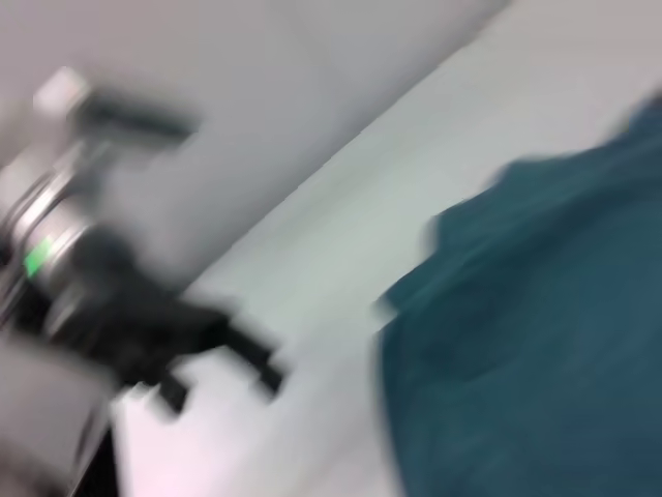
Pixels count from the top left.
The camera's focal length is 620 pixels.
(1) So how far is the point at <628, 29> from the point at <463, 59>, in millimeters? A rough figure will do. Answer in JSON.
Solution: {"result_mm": 226}
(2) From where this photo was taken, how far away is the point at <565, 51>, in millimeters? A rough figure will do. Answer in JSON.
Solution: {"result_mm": 640}
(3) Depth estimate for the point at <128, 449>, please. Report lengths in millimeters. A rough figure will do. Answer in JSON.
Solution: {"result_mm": 624}
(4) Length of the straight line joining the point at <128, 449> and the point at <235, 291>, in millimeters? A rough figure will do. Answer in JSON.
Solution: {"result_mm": 199}
